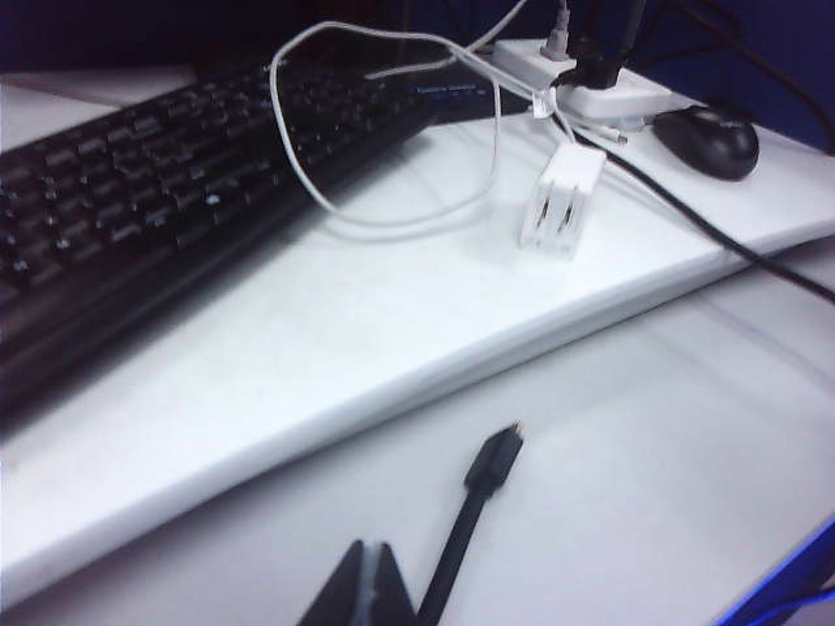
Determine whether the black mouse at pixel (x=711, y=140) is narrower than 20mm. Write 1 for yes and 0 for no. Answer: 0
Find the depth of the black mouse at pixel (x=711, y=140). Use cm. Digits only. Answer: 44.1
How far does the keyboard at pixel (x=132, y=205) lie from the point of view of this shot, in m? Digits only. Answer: 0.274
